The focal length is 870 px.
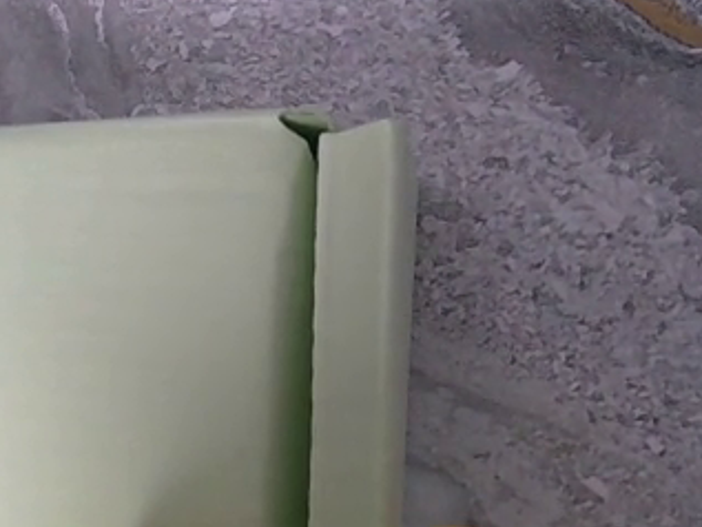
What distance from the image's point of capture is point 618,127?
121mm

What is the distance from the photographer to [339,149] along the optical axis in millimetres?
90

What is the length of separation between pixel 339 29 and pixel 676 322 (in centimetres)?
6.4

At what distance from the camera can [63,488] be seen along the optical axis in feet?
0.307

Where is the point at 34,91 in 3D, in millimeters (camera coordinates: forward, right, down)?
(149, -57, -31)

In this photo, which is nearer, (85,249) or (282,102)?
(85,249)

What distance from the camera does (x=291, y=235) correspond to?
8.9 cm

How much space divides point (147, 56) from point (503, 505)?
0.090 meters

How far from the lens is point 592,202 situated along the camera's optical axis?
0.121m

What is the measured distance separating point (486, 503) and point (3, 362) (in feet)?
0.224

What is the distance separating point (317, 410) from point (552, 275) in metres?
0.049

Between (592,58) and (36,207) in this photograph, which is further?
(592,58)

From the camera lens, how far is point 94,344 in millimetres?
93

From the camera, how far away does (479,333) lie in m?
0.125

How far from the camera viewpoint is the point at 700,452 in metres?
0.116

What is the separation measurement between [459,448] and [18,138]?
0.073 metres

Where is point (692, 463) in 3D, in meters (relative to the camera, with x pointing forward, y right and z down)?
(0.116, 0.044, 0.026)

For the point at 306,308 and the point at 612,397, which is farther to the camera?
the point at 612,397

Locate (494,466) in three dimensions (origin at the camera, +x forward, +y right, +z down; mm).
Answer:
(123, 20, 28)

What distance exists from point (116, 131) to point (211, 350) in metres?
0.027

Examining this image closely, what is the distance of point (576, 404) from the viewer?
0.396 ft
